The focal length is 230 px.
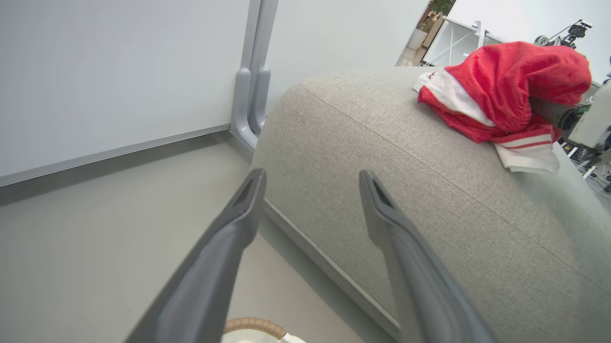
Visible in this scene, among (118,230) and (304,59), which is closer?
(118,230)

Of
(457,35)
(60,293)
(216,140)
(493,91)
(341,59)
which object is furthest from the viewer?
(457,35)

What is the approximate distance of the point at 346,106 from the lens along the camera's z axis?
33.0 centimetres

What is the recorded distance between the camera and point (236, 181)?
59.1 centimetres

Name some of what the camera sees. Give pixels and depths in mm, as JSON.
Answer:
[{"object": "seat", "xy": [429, 200], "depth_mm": 268}, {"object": "clothing", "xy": [505, 91], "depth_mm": 268}, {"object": "post", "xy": [248, 95], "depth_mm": 613}]

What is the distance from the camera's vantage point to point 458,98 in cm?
29.8

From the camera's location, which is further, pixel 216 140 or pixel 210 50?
pixel 216 140

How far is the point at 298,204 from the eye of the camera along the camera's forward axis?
38.1cm

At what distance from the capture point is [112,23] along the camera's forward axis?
335 mm

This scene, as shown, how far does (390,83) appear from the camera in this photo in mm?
403

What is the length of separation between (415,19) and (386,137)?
1171mm

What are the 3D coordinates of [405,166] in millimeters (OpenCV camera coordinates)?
(121, 4, 283)

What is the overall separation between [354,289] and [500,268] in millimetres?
209

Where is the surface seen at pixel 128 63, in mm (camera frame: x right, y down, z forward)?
(-303, -172, 384)

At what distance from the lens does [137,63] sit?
39.5 cm

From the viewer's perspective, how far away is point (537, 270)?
0.227 meters

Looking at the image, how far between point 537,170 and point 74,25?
2.066 ft

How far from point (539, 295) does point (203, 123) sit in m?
0.661
